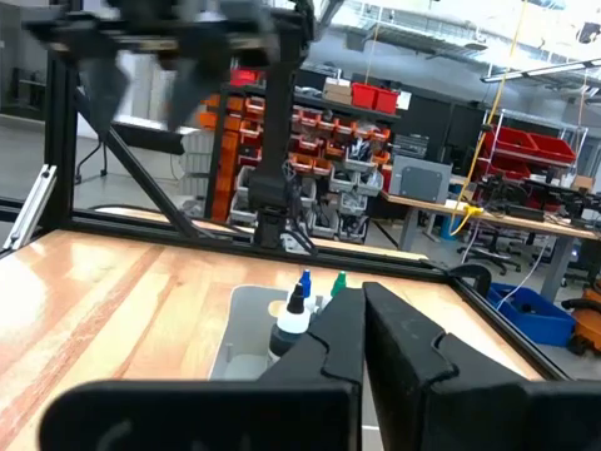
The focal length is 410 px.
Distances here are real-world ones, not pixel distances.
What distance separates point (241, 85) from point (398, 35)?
10.542 feet

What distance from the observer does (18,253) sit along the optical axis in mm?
592

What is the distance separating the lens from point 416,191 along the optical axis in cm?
230.2

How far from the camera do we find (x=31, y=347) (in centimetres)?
39.7

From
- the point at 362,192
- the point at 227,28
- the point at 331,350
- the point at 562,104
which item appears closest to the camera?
the point at 331,350

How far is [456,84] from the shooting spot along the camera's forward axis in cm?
496.1

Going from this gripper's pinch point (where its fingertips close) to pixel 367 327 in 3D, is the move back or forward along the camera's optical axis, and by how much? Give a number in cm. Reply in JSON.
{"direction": "back", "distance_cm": 2.2}

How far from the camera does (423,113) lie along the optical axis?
462.7cm

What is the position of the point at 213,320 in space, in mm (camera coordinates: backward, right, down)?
(-506, -107, 117)

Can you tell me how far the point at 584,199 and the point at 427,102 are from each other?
2064 millimetres

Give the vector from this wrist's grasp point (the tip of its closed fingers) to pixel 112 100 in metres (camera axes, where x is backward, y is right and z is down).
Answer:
(-0.206, -0.159, -0.114)

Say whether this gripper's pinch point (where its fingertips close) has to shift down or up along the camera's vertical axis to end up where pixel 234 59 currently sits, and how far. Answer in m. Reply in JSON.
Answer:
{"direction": "up", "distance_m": 0.149}

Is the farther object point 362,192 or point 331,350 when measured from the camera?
point 362,192

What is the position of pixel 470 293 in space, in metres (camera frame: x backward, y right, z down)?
(-0.717, 0.309, 0.124)

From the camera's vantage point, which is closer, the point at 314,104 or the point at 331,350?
the point at 331,350

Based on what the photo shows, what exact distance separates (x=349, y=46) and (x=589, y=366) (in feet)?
13.71

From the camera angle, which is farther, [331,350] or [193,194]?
[193,194]

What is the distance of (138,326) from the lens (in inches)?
18.24

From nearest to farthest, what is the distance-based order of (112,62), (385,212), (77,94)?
(112,62)
(77,94)
(385,212)

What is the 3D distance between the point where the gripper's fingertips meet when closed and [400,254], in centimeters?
79.8

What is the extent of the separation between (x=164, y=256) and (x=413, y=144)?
3971 mm

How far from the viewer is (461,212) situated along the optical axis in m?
2.26

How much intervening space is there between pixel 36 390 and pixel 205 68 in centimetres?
29.7

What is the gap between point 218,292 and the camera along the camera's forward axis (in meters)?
0.58

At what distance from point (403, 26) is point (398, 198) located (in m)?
3.43

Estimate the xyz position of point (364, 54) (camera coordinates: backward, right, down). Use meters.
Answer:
(-4.960, 0.802, -2.109)

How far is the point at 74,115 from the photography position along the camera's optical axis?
669 mm
